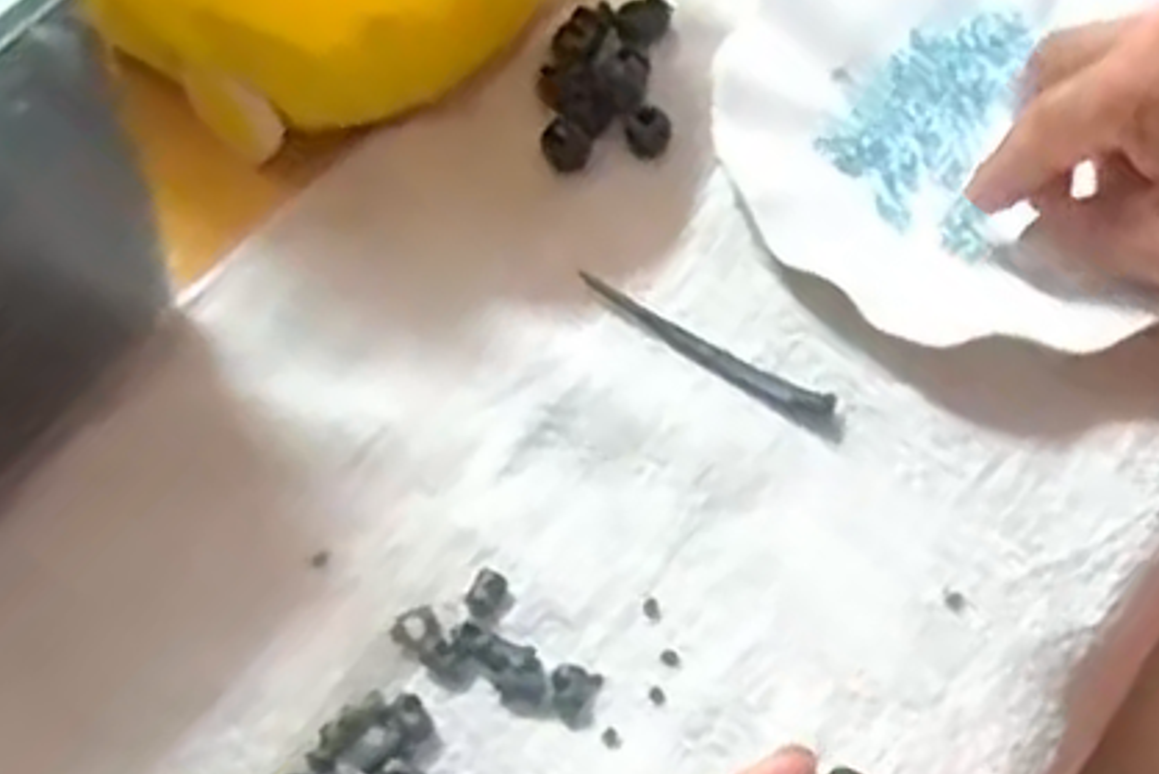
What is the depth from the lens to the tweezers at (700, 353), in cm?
48.2
